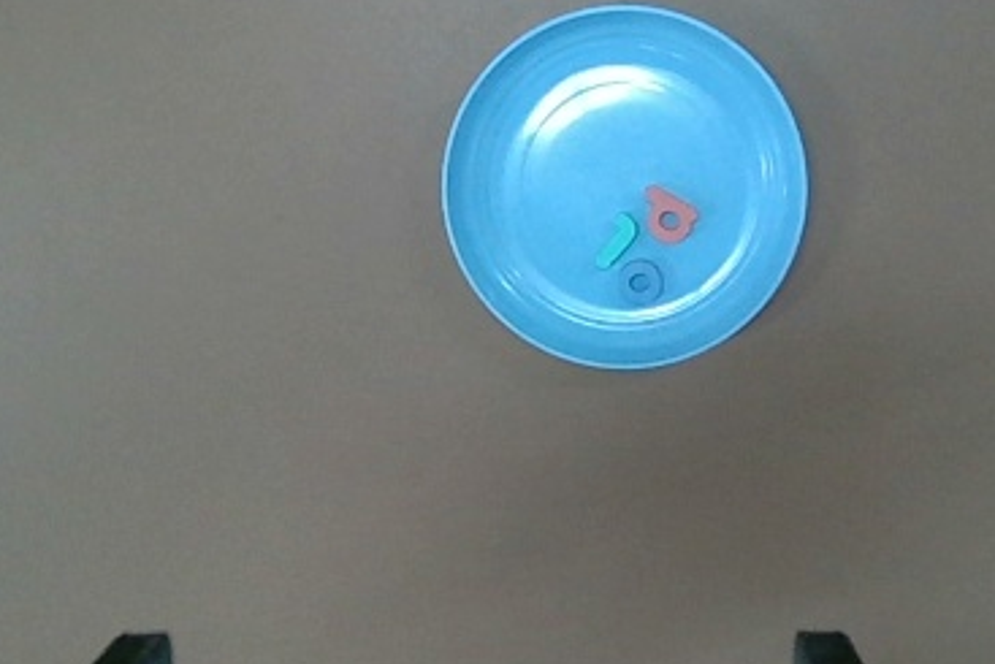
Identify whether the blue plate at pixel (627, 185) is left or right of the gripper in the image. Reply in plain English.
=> Relative to the gripper, the blue plate at pixel (627, 185) is on the right.
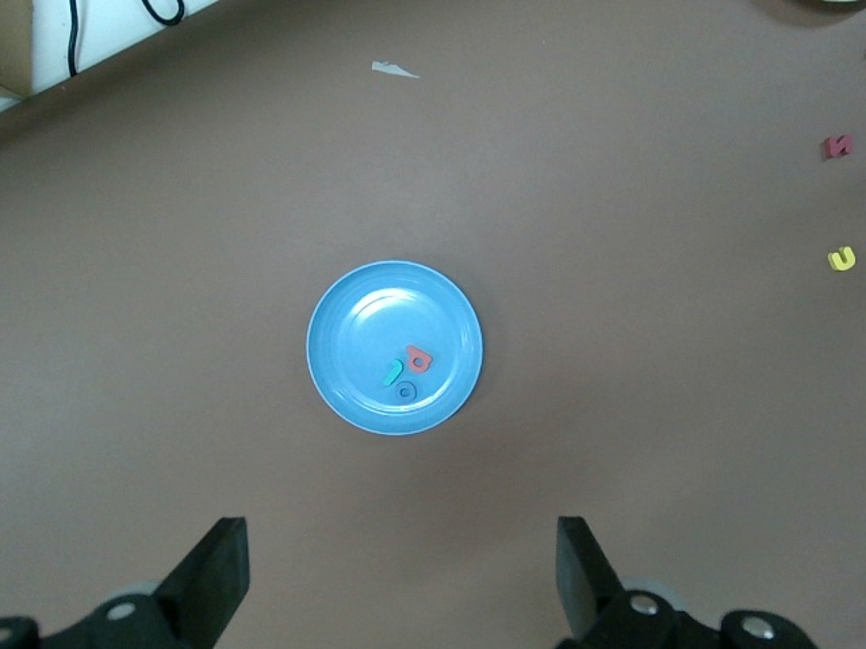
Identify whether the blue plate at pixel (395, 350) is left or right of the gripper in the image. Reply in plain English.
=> Relative to the gripper, the blue plate at pixel (395, 350) is on the left.
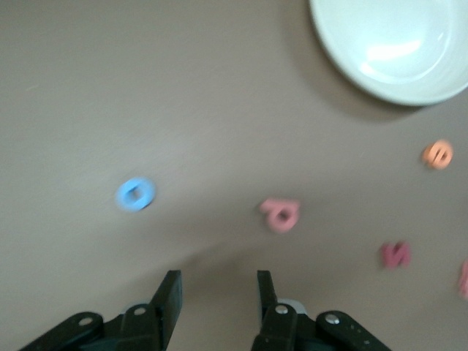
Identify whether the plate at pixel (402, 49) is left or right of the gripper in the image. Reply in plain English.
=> Relative to the gripper, the plate at pixel (402, 49) is on the right.
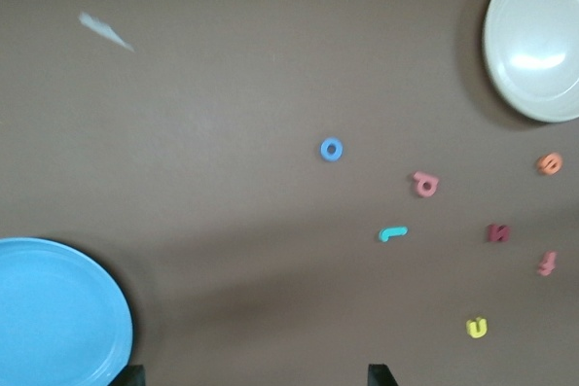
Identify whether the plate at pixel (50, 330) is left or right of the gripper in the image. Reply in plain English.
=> Relative to the gripper, the plate at pixel (50, 330) is on the left.
